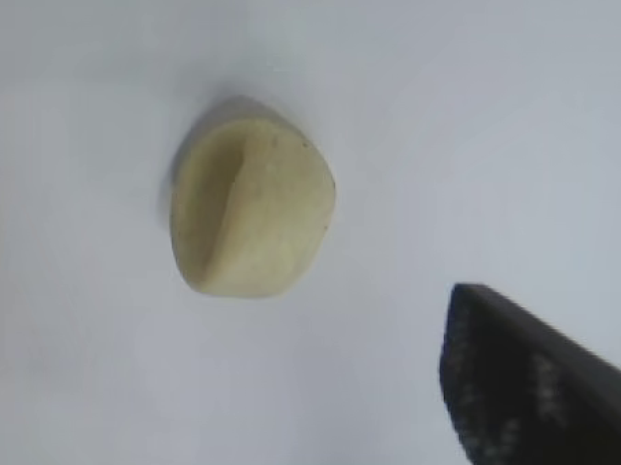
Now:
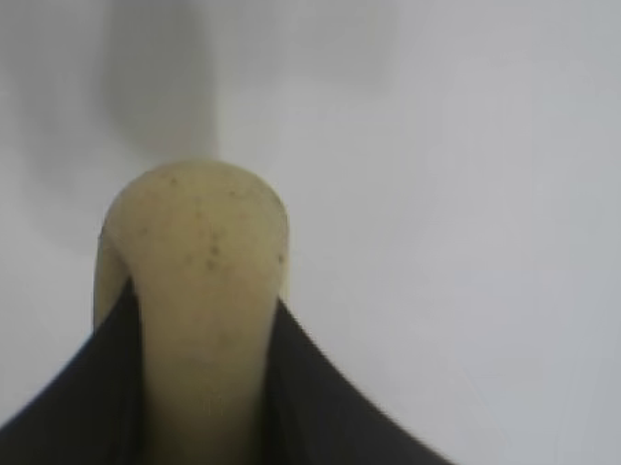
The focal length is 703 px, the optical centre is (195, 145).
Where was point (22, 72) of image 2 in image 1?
[113, 74]
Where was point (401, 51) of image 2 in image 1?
[367, 60]
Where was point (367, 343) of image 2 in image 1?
[353, 284]
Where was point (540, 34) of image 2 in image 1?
[459, 49]
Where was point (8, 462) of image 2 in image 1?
on the gripper
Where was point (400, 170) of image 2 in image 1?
[371, 146]
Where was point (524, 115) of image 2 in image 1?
[453, 106]
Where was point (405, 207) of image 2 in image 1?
[376, 174]
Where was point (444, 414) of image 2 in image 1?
[415, 346]
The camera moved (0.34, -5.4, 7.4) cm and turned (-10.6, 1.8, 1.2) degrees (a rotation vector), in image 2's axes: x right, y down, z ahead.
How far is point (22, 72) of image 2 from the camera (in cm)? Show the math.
Same point in image 1: (113, 74)
Lens distortion: small
Corrected for the turn = (113, 74) rotated by (10.6, -1.8, -1.2) degrees = (84, -60)
Shift in y = -60 - 72 = -132 px
Pixels from centre = -60 - 145 = -205 px
Depth = (focal length · move down - pixels from centre · move ahead) / shift = (703 · (-5.4) - (-205) · 7.4) / (-132) = (-3796.2 - (-1517)) / (-132) = -2279.2 / (-132) = 17.3 cm
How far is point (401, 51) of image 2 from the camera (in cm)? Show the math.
Same point in image 1: (367, 60)
Lens distortion: small
Corrected for the turn = (367, 60) rotated by (10.6, -1.8, -1.2) degrees = (347, -79)
Shift in y = -79 - 51 = -130 px
Pixels from centre = -79 - 145 = -224 px
Depth = (focal length · move down - pixels from centre · move ahead) / shift = (703 · (-5.4) - (-224) · 7.4) / (-130) = (-3796.2 - (-1657.6)) / (-130) = -2138.6 / (-130) = 16.5 cm
